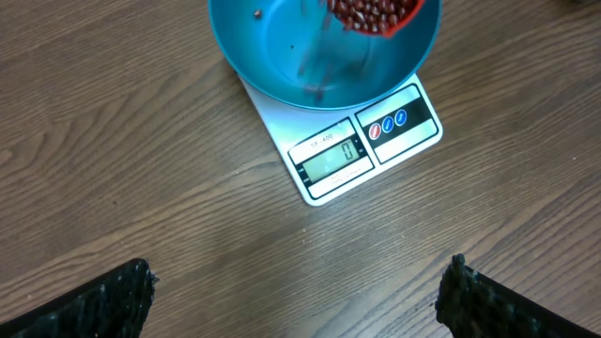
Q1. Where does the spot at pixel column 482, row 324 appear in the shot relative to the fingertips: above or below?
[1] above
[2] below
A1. 2

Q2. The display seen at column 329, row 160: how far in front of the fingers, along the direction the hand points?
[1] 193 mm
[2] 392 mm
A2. 1

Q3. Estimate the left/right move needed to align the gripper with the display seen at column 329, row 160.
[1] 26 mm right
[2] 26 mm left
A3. 1

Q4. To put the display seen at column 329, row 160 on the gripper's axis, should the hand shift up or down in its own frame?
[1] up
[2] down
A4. 2

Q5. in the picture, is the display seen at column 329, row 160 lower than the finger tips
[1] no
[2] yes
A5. 1

